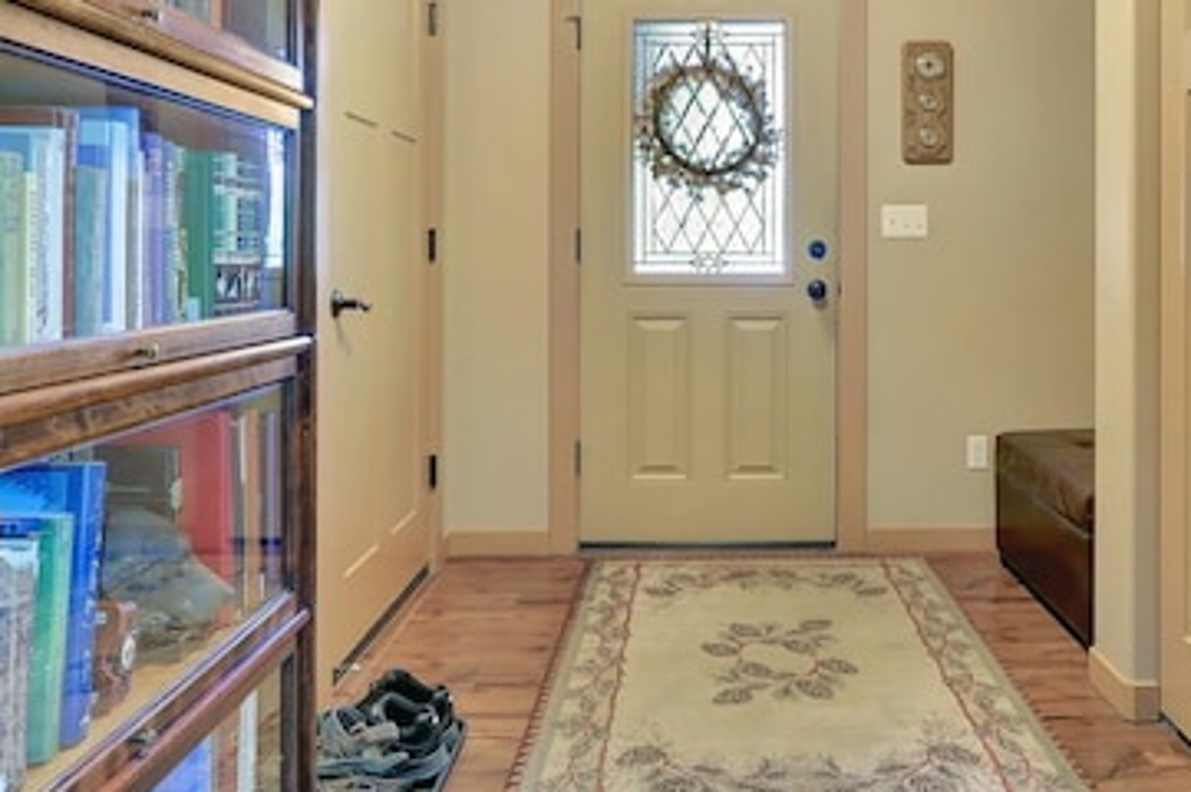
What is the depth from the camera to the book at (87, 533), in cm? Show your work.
Edge pixels: (30, 465), (81, 739)
True size parallel to the image plane ~ 27.4 cm
Size in pixels = sqrt((81 - 30)**2 + (739 - 465)**2) = 279 px
Focal length ~ 980 px
Distance = focal length * true size / size in pixels = 980 * 27.4 / 279 = 96.2 cm
